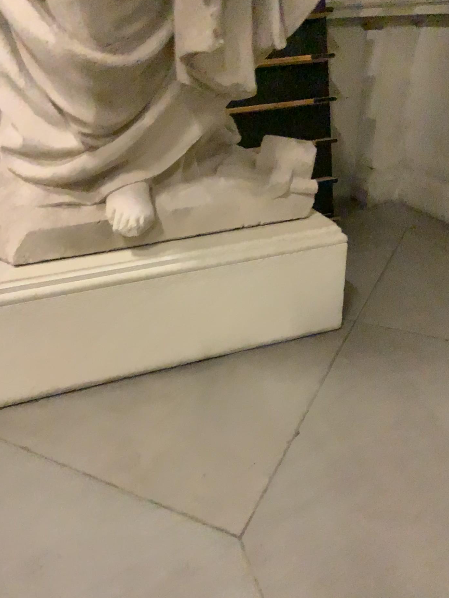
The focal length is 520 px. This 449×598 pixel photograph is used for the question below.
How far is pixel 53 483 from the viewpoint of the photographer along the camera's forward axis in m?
1.64

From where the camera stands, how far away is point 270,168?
83.1 inches

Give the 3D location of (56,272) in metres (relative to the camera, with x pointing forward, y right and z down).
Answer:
(1.87, -0.61, -0.10)

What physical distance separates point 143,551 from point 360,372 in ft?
3.54

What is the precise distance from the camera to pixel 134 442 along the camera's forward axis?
1783mm

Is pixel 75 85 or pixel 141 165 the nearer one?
pixel 75 85

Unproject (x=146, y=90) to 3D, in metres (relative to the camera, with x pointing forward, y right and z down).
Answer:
(1.64, -0.25, -0.67)

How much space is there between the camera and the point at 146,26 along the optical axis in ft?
4.87

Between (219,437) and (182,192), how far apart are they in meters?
0.94

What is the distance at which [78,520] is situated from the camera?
151 centimetres

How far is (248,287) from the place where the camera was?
2107mm

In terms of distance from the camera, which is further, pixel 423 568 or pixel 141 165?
pixel 141 165

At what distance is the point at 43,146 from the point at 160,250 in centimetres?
57

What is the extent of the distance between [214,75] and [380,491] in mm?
1337

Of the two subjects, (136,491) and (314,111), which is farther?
(314,111)

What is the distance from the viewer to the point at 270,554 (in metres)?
1.38

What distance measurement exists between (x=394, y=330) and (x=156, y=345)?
106 centimetres

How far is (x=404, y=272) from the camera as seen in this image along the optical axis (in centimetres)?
282

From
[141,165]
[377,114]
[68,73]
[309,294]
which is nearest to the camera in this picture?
[68,73]

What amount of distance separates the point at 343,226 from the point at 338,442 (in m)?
2.08

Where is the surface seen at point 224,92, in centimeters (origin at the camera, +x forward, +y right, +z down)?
(165, 0, -66)

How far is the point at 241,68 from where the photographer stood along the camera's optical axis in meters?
1.57

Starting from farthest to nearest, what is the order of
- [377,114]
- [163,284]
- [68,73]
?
1. [377,114]
2. [163,284]
3. [68,73]
